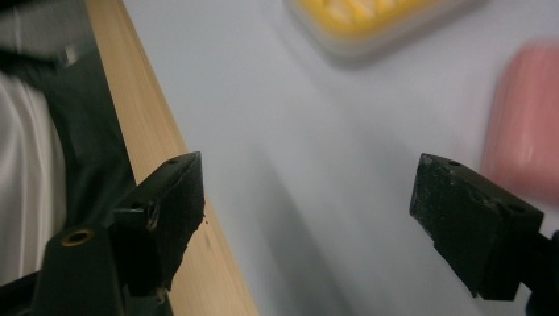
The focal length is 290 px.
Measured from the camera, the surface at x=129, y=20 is 28.0 cm away.
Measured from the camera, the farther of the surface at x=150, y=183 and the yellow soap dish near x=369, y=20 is the yellow soap dish near x=369, y=20.
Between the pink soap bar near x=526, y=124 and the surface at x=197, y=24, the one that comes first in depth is the pink soap bar near x=526, y=124.
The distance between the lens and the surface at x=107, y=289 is 4.9 cm.
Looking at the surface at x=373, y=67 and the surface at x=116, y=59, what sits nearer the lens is the surface at x=373, y=67.
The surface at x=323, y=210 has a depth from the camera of 15.1 cm.
